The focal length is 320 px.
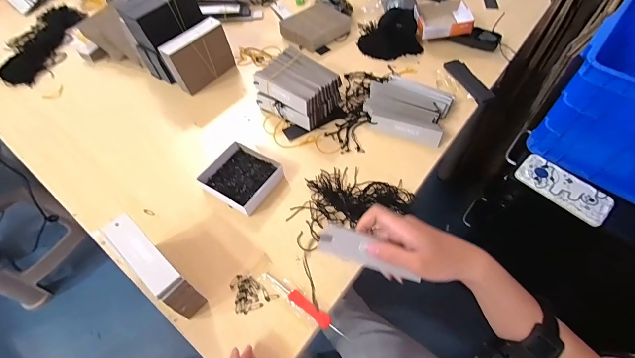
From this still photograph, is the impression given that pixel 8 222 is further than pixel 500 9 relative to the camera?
Yes

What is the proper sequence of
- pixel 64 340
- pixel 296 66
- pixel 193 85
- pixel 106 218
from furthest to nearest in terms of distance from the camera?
1. pixel 64 340
2. pixel 193 85
3. pixel 296 66
4. pixel 106 218

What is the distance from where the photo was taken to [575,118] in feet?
1.867

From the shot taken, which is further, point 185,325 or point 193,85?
point 193,85

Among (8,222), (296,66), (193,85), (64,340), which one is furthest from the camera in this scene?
(8,222)

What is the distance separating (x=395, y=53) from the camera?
0.702m

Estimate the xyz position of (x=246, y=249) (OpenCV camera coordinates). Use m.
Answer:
(-0.104, 0.104, 0.470)

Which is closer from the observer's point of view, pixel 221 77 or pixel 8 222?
pixel 221 77

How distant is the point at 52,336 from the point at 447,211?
4.883ft

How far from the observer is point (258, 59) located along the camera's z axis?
2.350 ft

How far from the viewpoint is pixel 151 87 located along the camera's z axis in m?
0.675

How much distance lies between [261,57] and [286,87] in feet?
0.698

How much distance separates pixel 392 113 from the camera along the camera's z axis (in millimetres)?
566

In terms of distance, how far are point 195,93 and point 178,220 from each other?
0.295 m

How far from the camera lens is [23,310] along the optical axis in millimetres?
1155

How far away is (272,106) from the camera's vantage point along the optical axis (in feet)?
1.954

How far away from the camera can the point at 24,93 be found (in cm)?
68.7

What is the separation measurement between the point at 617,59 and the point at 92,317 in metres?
1.734

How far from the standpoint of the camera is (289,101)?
55.8 centimetres

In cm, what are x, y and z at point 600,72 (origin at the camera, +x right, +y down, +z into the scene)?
(44.9, -16.9, 48.9)

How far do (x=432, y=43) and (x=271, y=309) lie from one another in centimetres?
65.0

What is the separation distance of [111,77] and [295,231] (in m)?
0.557

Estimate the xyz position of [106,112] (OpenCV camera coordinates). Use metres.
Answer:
(-0.406, -0.127, 0.626)
